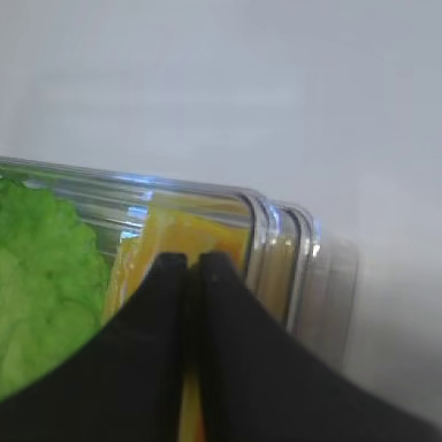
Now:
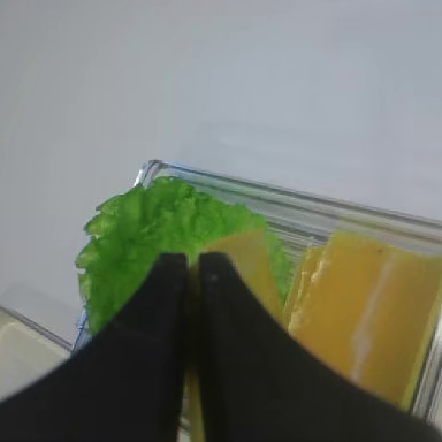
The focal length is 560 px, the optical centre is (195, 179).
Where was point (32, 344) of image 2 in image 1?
out of view
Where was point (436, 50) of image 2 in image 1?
out of view
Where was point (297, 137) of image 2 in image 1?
[131, 77]
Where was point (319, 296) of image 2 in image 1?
hidden
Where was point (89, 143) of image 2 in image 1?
out of view
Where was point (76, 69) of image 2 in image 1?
out of view
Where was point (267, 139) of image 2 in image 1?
[99, 87]
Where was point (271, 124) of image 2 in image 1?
[102, 66]
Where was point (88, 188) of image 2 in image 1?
out of view
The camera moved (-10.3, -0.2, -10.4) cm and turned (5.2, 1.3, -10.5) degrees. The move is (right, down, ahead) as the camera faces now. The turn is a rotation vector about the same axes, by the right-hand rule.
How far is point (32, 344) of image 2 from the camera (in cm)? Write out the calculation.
Match in image 1: out of view, so can't triangulate
Depth by eye ≈ 45.7 cm
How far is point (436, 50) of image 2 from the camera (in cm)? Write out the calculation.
Match in image 1: out of view, so can't triangulate
Depth by eye ≈ 36.0 cm
